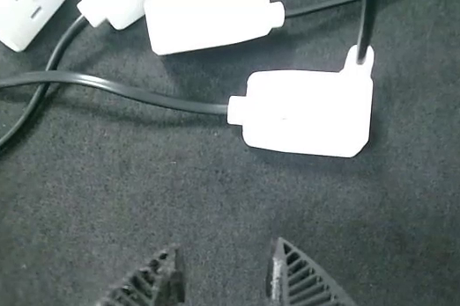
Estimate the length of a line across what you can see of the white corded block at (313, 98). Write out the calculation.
Actual size ≈ 4.7 cm
Opposite edges: (247, 94), (371, 103)
Apparent size = √((371 − 247)² + (103 − 94)²) = 124 px
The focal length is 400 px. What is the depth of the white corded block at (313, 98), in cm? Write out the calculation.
Distance from the camera = focal length × actual size ÷ apparent size = 400 × 4.7 ÷ 124 = 15.2 cm
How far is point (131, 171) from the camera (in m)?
0.179
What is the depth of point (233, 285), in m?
0.169
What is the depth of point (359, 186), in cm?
16.8
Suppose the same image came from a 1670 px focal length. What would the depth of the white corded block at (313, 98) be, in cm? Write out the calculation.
Distance from the camera = focal length × actual size ÷ apparent size = 1670 × 4.7 ÷ 124 = 63.3 cm
